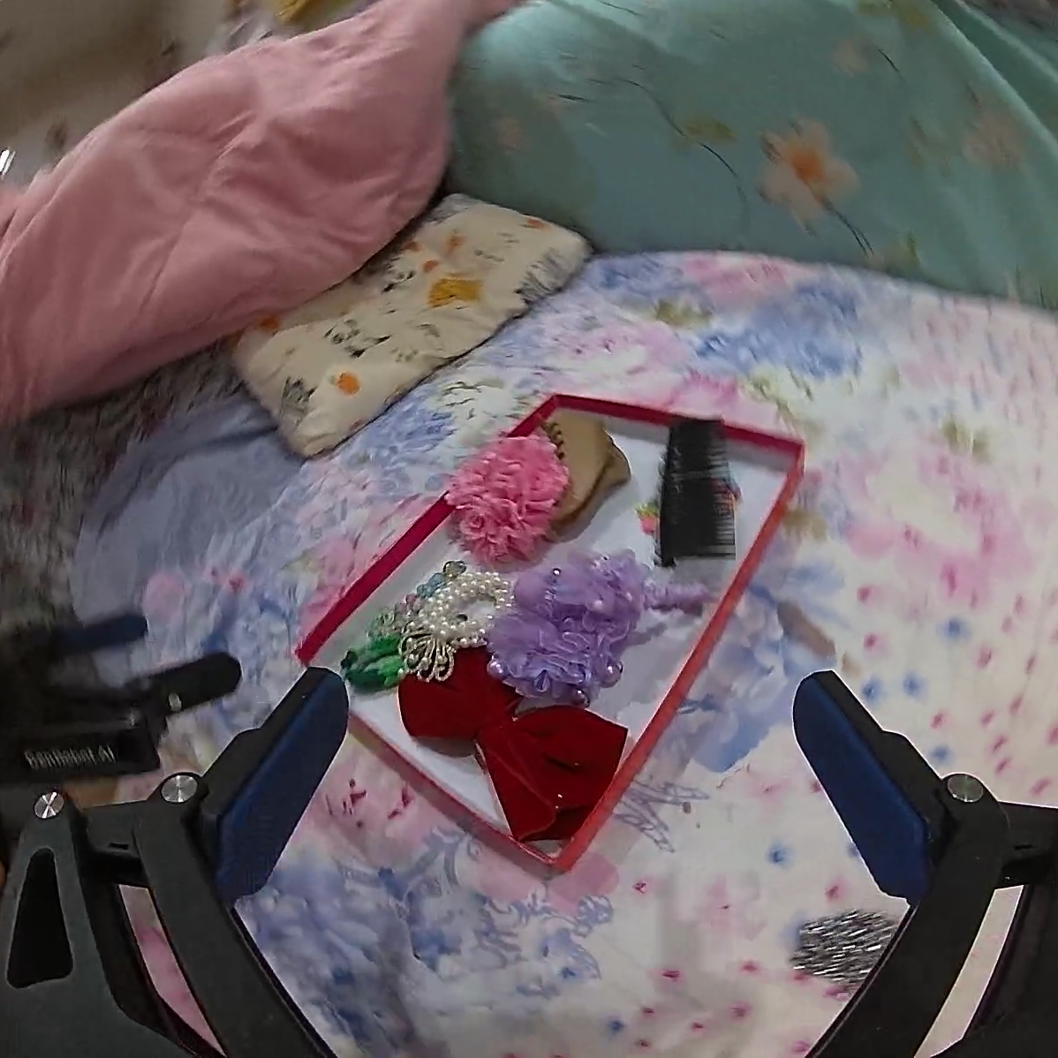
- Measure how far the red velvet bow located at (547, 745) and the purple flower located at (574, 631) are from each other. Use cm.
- 6.0 centimetres.
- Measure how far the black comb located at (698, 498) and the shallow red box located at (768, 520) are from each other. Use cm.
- 5.2 centimetres.
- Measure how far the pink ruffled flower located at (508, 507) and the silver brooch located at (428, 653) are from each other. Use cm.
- 10.4 centimetres.
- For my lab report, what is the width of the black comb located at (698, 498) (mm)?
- 48 millimetres.
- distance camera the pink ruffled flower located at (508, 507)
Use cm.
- 34.2 centimetres.
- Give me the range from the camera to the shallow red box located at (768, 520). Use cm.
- 29.6 centimetres.
